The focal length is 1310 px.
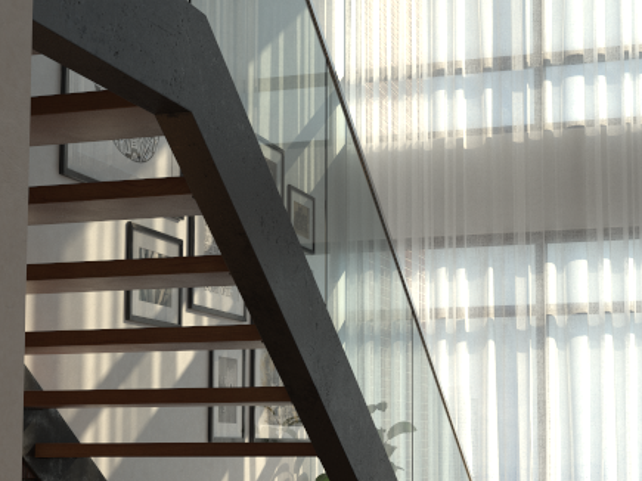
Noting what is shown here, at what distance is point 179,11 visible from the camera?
10.4 ft

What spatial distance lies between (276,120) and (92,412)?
5.75ft

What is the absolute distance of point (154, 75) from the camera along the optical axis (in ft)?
9.93

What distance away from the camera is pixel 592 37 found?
25.2ft

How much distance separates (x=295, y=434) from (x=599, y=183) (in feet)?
7.47

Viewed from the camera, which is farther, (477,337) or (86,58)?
(477,337)

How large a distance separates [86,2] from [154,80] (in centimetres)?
32

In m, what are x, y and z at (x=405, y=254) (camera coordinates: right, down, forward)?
(0.51, 0.09, 7.84)

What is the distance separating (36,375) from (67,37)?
230cm

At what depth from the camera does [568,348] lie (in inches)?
296

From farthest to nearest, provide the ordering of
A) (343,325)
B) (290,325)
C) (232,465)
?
(232,465) > (343,325) > (290,325)

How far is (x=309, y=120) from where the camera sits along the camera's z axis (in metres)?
4.15

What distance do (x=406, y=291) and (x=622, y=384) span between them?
2.62 meters

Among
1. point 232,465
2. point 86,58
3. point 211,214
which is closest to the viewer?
point 86,58

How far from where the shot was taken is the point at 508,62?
7.92 m

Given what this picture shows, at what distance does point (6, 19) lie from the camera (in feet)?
7.11

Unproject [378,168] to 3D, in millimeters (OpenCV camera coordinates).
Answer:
(352, -432, 7989)

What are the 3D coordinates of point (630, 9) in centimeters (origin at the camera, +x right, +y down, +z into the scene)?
(181, -134, 766)

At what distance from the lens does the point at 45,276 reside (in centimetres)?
388

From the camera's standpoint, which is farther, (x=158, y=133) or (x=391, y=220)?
(x=391, y=220)

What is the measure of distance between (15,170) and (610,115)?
230 inches

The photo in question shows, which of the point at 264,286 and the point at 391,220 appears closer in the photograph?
the point at 264,286

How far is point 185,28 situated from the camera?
3202 mm
